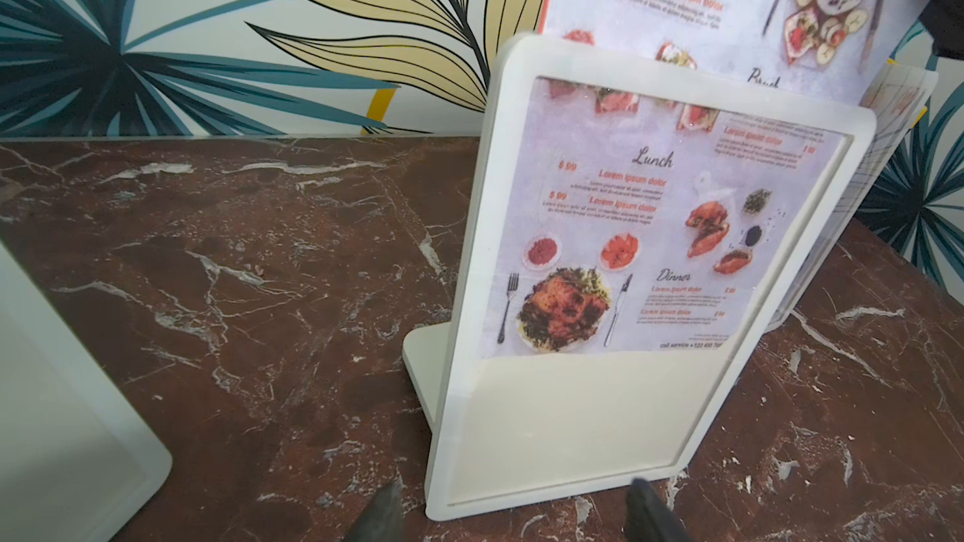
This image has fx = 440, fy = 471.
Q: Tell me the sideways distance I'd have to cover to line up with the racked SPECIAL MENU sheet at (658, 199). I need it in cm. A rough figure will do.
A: 6 right
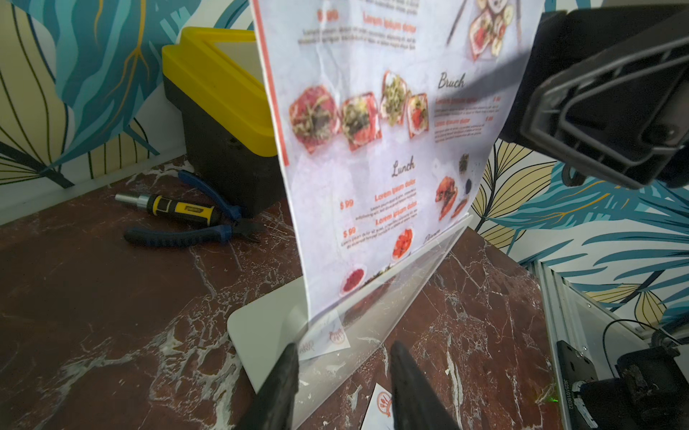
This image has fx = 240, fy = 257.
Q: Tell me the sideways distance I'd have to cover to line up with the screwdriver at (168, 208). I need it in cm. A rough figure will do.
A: 22 left
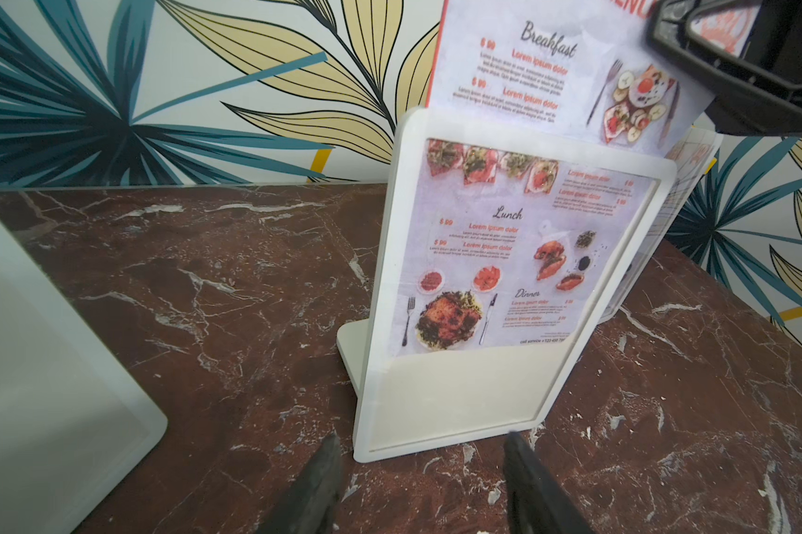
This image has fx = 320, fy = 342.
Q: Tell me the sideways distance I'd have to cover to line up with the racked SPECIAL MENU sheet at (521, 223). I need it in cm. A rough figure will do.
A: 5 right
